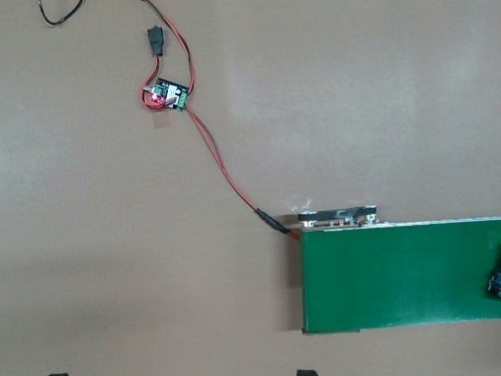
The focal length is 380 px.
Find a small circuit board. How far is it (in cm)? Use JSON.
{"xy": [165, 92], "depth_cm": 56.5}
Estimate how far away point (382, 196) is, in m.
0.60
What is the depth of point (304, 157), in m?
0.59
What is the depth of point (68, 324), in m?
0.62
